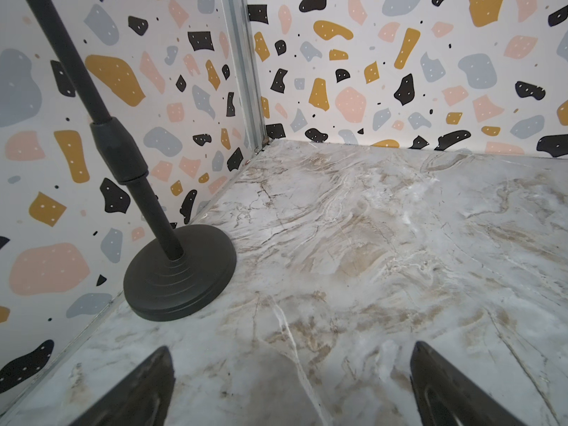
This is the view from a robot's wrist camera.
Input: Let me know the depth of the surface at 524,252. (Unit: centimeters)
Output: 23.5 cm
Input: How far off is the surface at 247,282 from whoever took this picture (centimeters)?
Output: 25.0 cm
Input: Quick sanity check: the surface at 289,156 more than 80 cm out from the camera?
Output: No
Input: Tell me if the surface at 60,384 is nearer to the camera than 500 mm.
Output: Yes
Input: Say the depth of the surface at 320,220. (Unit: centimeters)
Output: 31.1 cm
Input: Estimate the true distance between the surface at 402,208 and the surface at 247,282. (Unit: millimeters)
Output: 215 mm
